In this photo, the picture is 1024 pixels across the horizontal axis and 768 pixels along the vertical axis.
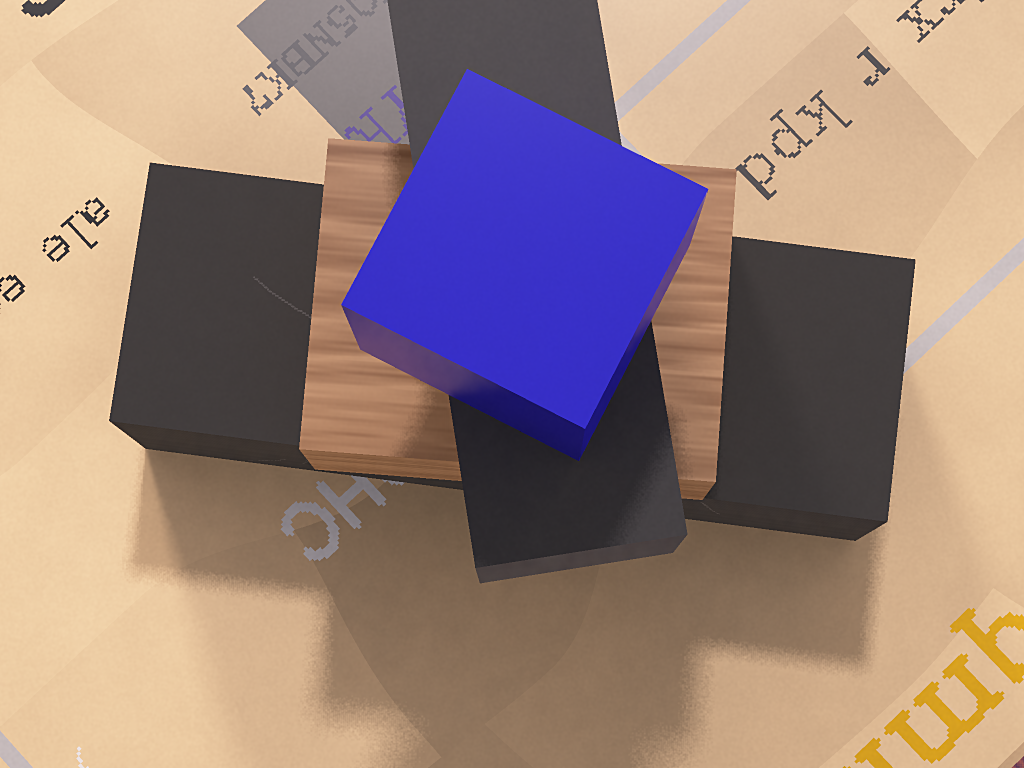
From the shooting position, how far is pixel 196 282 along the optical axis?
38.1cm

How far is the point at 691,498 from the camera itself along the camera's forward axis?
1.228ft

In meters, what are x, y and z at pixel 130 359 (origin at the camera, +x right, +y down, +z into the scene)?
(-0.062, -0.004, 0.379)

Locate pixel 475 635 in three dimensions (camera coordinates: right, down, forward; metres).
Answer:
(-0.006, 0.044, 0.409)

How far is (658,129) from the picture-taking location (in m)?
0.42

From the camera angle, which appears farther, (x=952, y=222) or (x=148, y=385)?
(x=952, y=222)

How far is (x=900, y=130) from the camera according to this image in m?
0.42

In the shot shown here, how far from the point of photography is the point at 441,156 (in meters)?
0.29

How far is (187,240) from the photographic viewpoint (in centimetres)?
38.2

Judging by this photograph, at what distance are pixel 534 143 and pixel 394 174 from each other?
0.229ft

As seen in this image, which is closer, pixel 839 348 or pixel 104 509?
pixel 839 348

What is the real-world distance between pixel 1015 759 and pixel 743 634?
5.2 cm

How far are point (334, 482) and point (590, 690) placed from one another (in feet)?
0.19

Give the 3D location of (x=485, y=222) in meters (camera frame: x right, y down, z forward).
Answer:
(-0.003, -0.020, 0.288)

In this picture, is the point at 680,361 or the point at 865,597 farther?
the point at 865,597

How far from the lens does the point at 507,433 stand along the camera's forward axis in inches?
12.50

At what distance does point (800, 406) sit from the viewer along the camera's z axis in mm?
377

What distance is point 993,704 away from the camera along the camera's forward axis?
0.41m

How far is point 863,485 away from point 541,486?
3.10 inches

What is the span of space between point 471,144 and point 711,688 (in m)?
0.15

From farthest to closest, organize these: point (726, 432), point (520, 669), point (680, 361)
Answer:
point (520, 669), point (726, 432), point (680, 361)

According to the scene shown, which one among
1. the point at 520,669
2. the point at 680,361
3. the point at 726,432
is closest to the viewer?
the point at 680,361

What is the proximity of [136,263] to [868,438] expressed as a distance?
122mm
